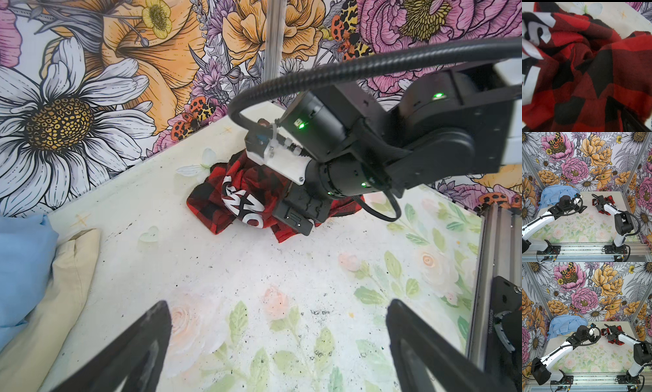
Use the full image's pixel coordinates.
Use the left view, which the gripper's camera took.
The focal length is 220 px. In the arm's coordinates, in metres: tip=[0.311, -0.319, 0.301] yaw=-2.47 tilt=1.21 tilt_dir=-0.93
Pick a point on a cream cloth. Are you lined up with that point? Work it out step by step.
Cream cloth: at (66, 271)
Spot straight below the gripper: (260, 377)
Gap right in the image ≈ -0.301 m
Gap up in the image ≈ 0.114 m
Image right, in the arm's axes = (cos(yaw), sin(yaw)) = (cos(-2.47), sin(-2.47)) = (-0.783, -0.622)
Image up, in the arm's axes = (-sin(yaw), cos(yaw)) = (0.622, -0.783)
Move = gap right * image right + gap up * image up = -0.301 * (-0.783, -0.622) + 0.114 * (0.622, -0.783) = (0.307, 0.098) m
New position = tip + move = (0.311, -0.319) + (0.307, 0.098) = (0.618, -0.221) m
Length of the move = sqrt(0.307^2 + 0.098^2) = 0.322 m
Lined up (within 0.02 m)? 0.322 >= 0.02, so no
